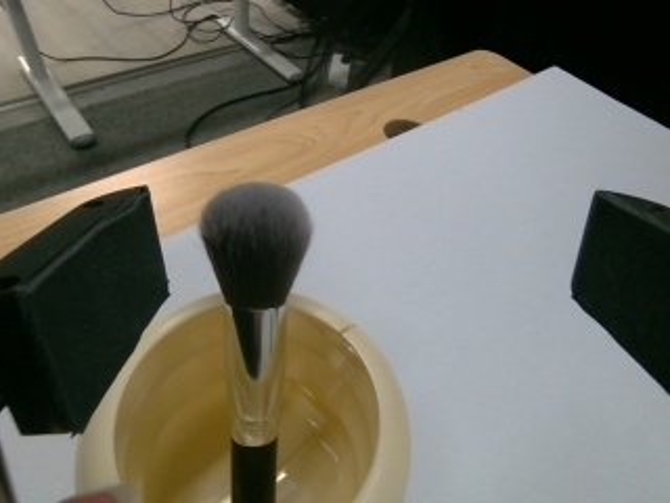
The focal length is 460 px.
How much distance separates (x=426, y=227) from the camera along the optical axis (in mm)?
344

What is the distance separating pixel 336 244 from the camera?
0.32 m

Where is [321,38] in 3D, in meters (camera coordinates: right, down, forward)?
(-0.056, -0.905, 1.934)

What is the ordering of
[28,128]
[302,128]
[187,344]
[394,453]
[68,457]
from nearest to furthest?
[394,453], [187,344], [68,457], [302,128], [28,128]

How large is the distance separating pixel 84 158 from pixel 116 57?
593 mm

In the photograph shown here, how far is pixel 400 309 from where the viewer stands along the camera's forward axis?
29.2 cm

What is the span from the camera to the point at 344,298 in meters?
0.29

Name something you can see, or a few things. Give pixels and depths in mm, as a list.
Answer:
- cream cup [361,386]: 158 mm
- brush [252,315]: 135 mm

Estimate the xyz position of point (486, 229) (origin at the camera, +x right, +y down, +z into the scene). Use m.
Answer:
(0.118, -0.017, 0.350)

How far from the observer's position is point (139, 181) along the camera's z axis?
1.200 ft

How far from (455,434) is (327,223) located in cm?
16.6

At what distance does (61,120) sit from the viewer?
4.434 ft

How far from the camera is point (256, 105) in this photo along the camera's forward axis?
161.9 centimetres

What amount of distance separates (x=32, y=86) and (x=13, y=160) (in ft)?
1.12

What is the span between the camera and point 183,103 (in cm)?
156.8

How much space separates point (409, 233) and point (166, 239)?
0.560 feet

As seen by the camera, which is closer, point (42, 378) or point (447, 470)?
point (42, 378)

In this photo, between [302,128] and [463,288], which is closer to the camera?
[463,288]
